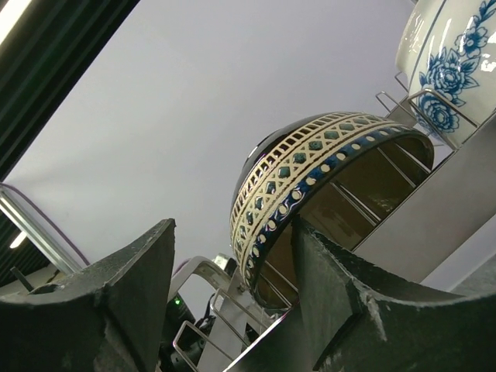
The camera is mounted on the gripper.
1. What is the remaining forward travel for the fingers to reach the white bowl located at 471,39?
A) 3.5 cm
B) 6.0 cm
B
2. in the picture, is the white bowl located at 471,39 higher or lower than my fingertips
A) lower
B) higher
B
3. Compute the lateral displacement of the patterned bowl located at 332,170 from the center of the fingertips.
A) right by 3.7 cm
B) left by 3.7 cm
A
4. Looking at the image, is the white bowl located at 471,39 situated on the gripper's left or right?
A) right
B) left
A
